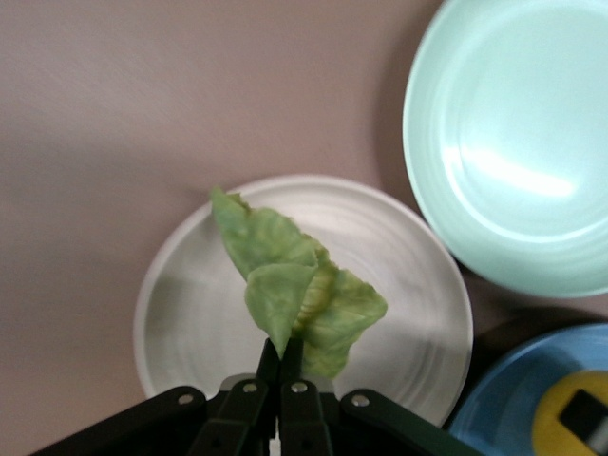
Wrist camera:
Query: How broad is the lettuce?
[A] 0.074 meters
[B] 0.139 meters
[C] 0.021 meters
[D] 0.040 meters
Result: [D] 0.040 meters
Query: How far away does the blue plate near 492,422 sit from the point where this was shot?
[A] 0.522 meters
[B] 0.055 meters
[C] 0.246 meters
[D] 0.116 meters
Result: [C] 0.246 meters
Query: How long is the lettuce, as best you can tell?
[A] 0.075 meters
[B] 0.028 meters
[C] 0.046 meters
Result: [A] 0.075 meters
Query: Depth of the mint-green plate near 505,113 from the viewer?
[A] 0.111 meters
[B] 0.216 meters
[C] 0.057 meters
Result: [B] 0.216 meters
